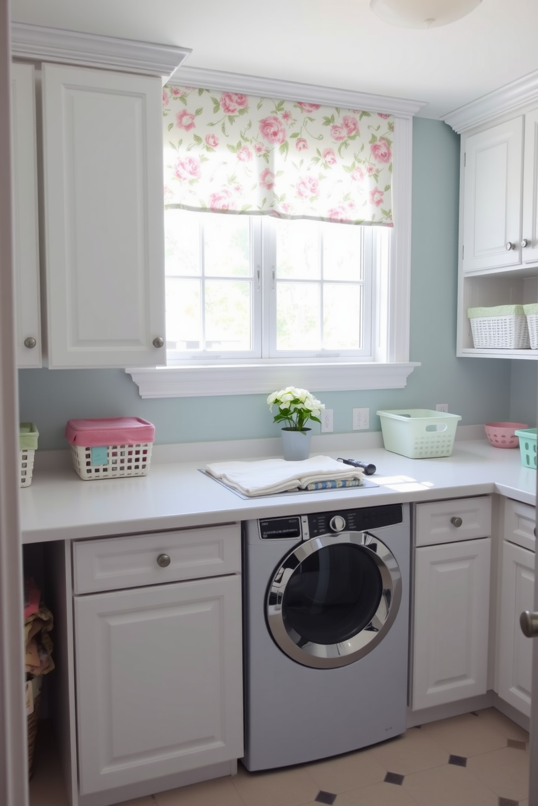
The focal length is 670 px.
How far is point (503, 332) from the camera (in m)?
2.79
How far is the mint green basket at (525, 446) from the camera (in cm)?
250.8
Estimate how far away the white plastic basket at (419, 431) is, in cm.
273.0
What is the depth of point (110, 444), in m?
2.27
